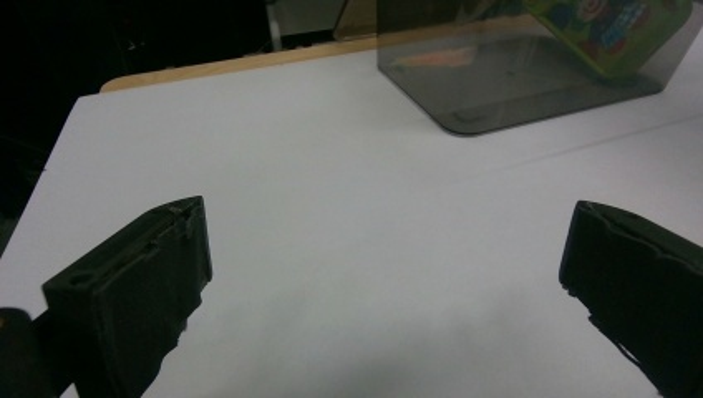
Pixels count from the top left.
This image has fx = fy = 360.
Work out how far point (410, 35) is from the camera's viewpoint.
0.289 m.

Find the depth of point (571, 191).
0.225 m.

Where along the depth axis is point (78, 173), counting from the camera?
0.256 m.

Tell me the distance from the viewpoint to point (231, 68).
0.434 m.

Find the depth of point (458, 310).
0.167 m.

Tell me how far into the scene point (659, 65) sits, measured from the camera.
0.295 m.

